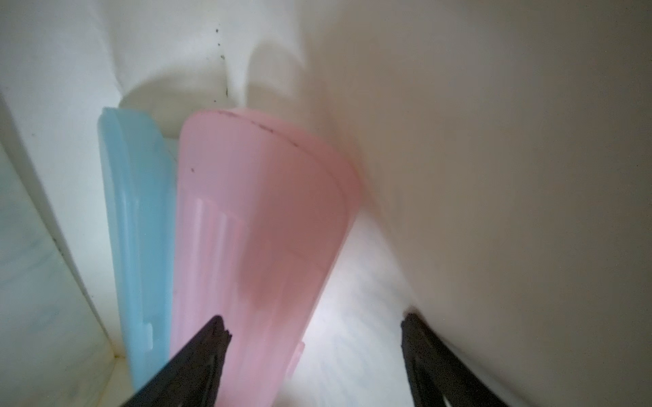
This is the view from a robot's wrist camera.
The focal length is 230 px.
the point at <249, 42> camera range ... 8.5 centimeters.
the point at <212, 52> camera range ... 9.2 centimeters.
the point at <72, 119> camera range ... 11.5 centimeters.
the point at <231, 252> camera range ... 11.1 centimeters.
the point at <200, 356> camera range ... 7.4 centimeters.
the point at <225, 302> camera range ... 12.0 centimeters.
